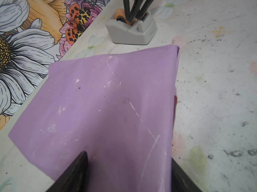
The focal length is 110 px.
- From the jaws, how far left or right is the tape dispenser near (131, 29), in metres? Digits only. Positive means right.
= 0.018
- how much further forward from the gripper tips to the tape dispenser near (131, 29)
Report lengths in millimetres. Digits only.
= 219
